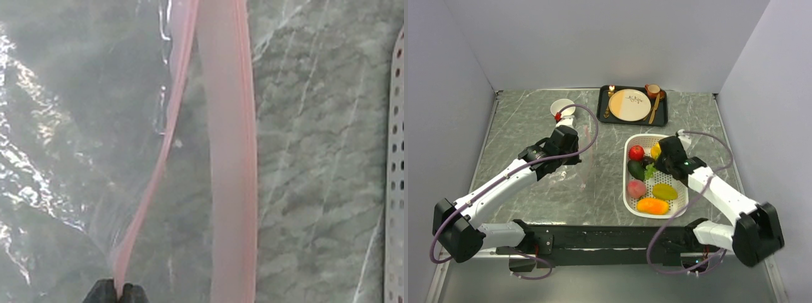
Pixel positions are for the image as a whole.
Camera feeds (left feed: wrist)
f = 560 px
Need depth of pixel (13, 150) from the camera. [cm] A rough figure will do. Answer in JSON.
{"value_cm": 29}

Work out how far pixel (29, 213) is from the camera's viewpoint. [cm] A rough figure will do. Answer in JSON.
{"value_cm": 29}

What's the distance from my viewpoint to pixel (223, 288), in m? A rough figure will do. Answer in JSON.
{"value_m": 0.33}

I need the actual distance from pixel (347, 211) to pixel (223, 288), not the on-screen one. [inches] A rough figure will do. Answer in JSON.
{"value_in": 4}

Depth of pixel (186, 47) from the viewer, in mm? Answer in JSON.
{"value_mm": 327}

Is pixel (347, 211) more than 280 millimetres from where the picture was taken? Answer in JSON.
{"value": true}

